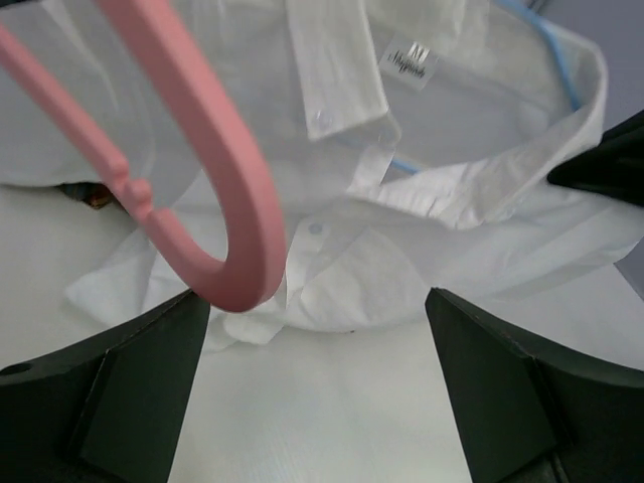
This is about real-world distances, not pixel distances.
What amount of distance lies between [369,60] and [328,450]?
37.5 centimetres

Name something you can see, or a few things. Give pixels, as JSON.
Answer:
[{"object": "pink hanger", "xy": [201, 151]}]

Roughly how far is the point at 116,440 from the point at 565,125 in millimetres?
258

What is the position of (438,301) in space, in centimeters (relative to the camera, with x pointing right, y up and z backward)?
(4.1, -2.0, -13.9)

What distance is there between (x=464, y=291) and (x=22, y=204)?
0.497 meters

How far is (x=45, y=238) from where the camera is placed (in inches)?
17.34

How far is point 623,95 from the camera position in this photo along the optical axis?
746 millimetres

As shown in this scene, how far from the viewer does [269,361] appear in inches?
17.44

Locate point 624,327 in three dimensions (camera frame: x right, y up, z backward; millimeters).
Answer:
(496, -136, -640)

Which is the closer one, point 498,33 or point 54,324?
point 498,33

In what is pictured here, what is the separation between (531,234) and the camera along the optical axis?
0.295 meters

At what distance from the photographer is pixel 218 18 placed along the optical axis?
250 mm

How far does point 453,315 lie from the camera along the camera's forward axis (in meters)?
0.121

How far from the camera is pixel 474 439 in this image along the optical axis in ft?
0.345

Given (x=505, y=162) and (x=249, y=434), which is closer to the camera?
(x=505, y=162)

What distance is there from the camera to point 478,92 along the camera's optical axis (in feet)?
0.824

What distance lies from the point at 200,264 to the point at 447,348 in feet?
0.274

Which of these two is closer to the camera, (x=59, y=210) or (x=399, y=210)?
(x=399, y=210)
